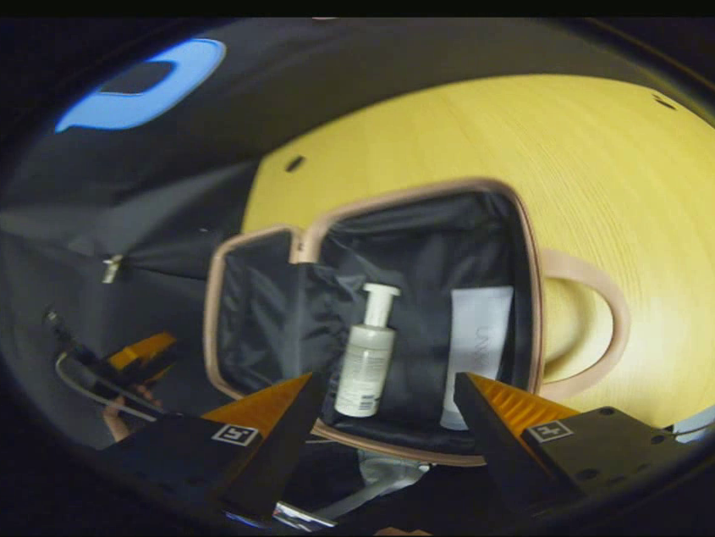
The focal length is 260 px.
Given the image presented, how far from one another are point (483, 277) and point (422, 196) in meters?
0.11

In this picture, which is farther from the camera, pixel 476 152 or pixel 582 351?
pixel 476 152

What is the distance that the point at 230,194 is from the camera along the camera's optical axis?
0.60 meters

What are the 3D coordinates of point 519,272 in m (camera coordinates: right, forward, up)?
(0.130, 0.178, 0.000)

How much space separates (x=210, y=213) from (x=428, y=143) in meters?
0.58

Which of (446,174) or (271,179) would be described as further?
(271,179)

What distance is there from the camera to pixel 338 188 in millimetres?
391

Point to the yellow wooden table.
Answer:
(600, 184)

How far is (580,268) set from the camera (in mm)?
173

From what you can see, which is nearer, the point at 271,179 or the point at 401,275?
the point at 401,275

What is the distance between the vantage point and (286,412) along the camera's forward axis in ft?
0.31

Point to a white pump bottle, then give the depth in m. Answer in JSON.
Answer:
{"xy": [367, 353], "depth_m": 0.237}

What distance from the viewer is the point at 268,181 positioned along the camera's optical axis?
535 mm

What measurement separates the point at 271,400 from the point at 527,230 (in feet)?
0.70

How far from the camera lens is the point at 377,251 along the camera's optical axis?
29.7 cm

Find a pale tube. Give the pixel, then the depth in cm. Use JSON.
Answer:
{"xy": [477, 349], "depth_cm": 20.9}

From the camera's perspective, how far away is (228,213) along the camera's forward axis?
2.014ft

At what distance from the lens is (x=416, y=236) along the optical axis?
0.28 m

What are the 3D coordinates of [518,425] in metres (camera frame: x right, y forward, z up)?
(0.063, 0.066, -0.069)

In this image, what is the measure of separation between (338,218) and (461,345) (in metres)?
0.20

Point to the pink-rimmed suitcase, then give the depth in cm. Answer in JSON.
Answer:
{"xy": [414, 194], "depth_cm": 23.6}
